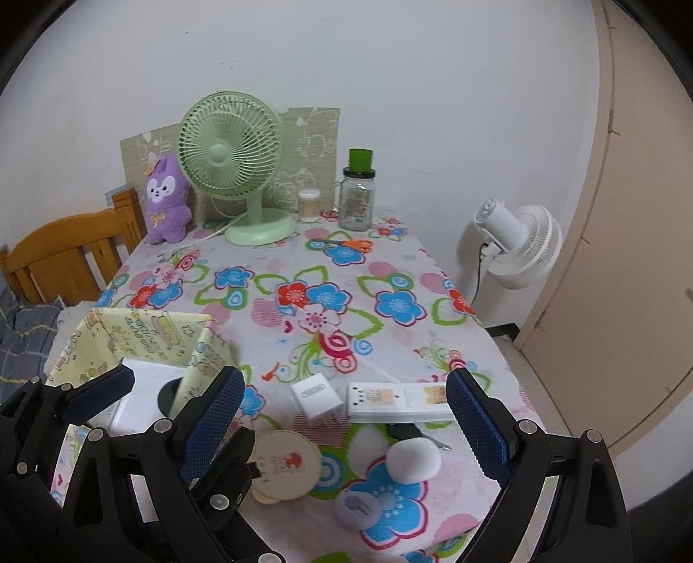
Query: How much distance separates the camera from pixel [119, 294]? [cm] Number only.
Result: 39.3
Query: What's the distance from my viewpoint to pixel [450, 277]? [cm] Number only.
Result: 95.1
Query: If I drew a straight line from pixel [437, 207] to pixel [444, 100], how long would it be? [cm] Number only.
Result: 33.8
